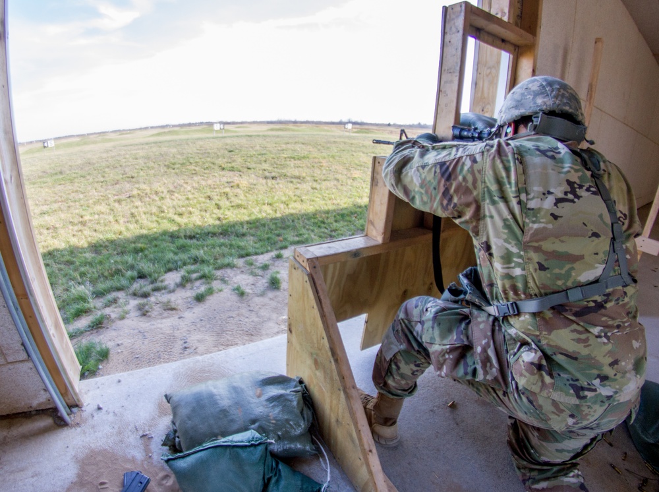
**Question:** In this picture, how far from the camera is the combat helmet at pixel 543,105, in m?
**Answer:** 1.272 m.

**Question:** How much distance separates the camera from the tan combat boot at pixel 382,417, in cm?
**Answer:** 164.8 cm.

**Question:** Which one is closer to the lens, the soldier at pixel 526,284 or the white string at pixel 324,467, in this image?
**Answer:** The soldier.

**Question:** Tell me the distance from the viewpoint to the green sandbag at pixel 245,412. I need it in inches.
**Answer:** 60.5 in.

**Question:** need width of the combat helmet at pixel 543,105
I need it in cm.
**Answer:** 22.9 cm.

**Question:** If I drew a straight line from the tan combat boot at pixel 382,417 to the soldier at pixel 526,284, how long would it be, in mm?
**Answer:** 779 mm.

